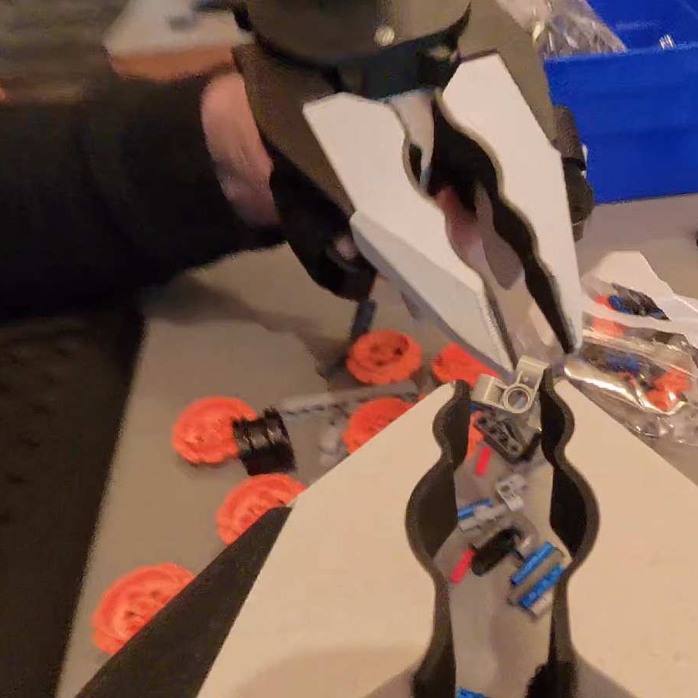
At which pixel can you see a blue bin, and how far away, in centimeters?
(652, 81), 37.5 centimeters

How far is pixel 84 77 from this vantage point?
124.05 inches

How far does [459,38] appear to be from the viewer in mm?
219

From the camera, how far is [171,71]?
27.60 inches

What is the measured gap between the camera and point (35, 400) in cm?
35.9

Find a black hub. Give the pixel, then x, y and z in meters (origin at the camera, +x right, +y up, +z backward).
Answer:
(263, 438), at (-0.035, -0.044, -0.298)

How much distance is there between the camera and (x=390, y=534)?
0.087 metres

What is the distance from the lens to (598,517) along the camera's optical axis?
83 millimetres

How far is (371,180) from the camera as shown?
19.6cm

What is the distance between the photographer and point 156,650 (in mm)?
75
